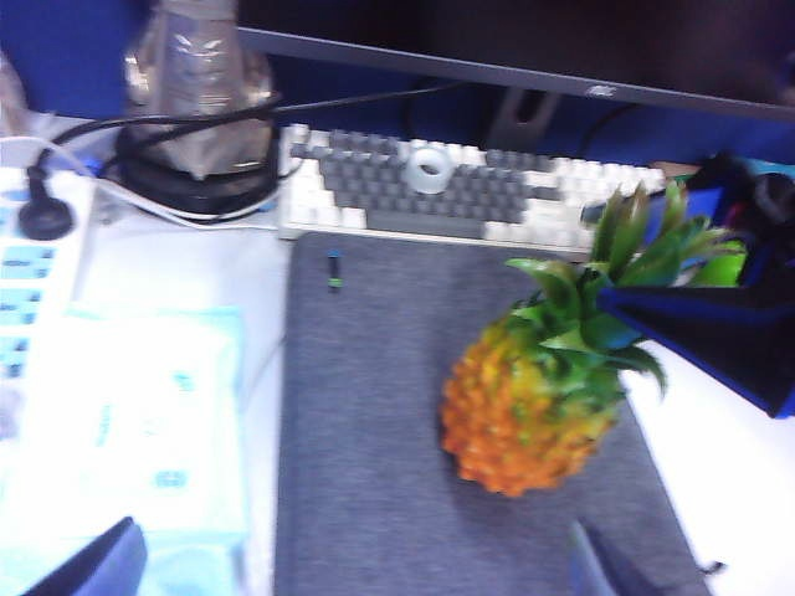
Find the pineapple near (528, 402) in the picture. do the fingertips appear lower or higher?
The fingertips are lower in the picture.
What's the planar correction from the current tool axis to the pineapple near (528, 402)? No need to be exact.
Shift 7 centimeters right and 12 centimeters down.
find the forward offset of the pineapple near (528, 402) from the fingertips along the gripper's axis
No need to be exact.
That'd be 18 centimeters.
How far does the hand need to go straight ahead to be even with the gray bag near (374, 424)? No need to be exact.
Estimated 23 centimeters.
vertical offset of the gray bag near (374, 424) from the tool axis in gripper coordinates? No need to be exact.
The gripper should go 18 centimeters down.
